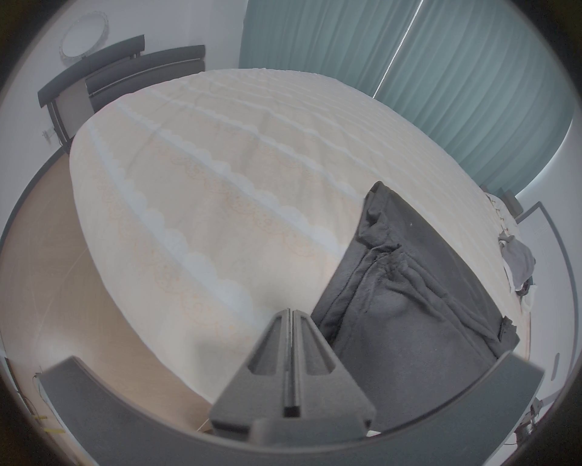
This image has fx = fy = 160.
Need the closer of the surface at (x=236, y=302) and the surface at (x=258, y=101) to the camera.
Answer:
the surface at (x=236, y=302)
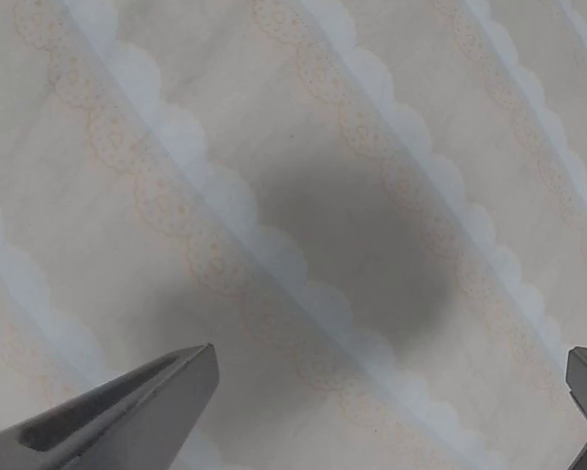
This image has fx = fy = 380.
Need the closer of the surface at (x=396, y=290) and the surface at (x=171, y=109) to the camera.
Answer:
the surface at (x=171, y=109)
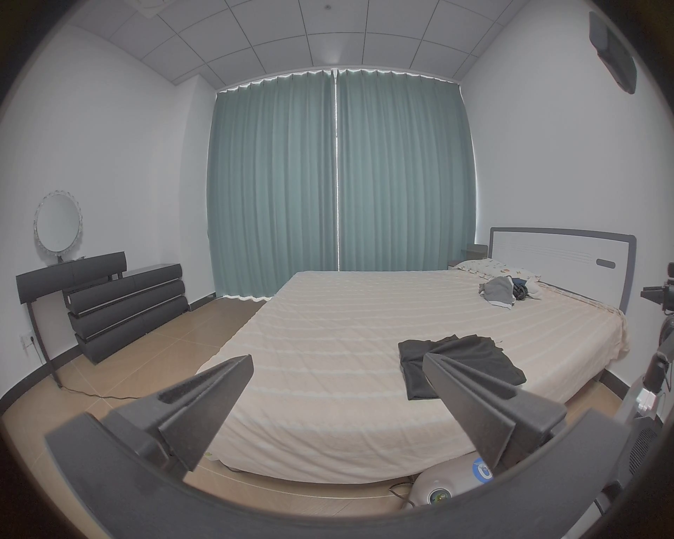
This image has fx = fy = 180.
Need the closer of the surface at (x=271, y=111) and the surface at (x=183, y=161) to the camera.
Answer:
the surface at (x=183, y=161)
